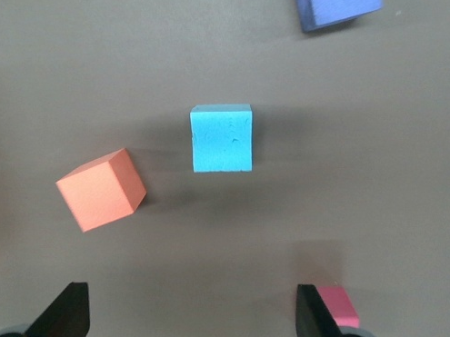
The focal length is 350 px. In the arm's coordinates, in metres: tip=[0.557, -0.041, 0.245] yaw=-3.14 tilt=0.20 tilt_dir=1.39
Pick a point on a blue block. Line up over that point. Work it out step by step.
Blue block: pixel (220, 127)
Spot straight below the gripper: (212, 168)
Offset right in the image ≈ 0.008 m
Offset up in the image ≈ 0.039 m
Image right, in the arm's axes = (cos(yaw), sin(yaw)) = (cos(-3.14), sin(-3.14)) = (-1.000, -0.002)
Image up, in the arm's axes = (-sin(yaw), cos(yaw)) = (0.002, -1.000)
Move = offset right × image right + offset up × image up = 0.008 × (-1.000, -0.002) + 0.039 × (0.002, -1.000) = (-0.008, -0.039) m
New position = tip + move = (0.557, -0.041) + (-0.008, -0.039) = (0.549, -0.080) m
Distance to move = √((-0.008)² + (-0.039)²) = 0.040 m
Lined up already (within 0.02 m)? 0.040 ≥ 0.02, so no
